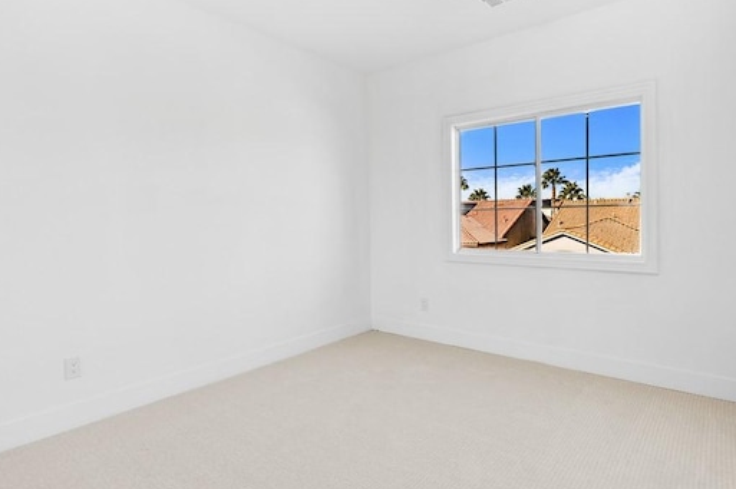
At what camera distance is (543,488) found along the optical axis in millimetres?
1952

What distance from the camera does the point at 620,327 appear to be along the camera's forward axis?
3.22 meters

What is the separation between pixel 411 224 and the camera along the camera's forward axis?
4.32 metres

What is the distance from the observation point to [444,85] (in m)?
4.02

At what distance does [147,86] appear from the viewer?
2.86 metres

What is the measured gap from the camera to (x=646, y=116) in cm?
302

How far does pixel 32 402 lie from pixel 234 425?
40.7 inches

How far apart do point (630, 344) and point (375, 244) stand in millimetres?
2329

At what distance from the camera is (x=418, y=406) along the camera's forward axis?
280cm

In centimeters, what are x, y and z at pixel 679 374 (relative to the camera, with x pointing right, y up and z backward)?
(198, -83, -298)

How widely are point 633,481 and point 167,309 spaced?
269 centimetres

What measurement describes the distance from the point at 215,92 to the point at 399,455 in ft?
8.56

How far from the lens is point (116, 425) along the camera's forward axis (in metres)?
2.60

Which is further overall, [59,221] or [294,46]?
[294,46]

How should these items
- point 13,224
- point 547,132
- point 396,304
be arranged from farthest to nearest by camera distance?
1. point 396,304
2. point 547,132
3. point 13,224

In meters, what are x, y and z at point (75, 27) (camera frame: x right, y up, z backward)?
(-1.63, 1.21, -2.54)

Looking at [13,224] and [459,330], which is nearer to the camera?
[13,224]

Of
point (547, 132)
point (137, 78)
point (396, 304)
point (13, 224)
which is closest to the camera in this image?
point (13, 224)

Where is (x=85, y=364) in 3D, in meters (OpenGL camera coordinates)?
(-1.59, -0.67, -2.64)

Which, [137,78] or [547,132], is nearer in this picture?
[137,78]

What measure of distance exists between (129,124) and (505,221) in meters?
3.07

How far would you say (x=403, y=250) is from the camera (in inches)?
173

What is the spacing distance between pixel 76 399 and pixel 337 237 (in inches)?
92.2
